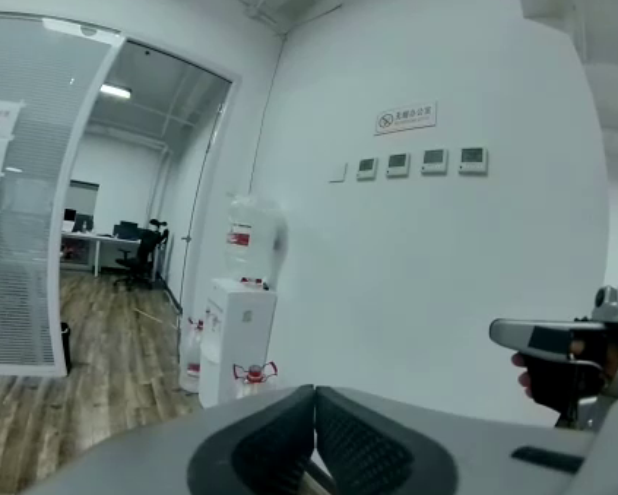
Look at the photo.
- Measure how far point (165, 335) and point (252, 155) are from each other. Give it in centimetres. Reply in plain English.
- Estimated: 194.4cm.
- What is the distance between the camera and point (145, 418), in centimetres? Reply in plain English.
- Roughly 85.7cm from the viewpoint.
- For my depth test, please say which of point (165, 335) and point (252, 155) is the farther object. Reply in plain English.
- My answer is point (165, 335).
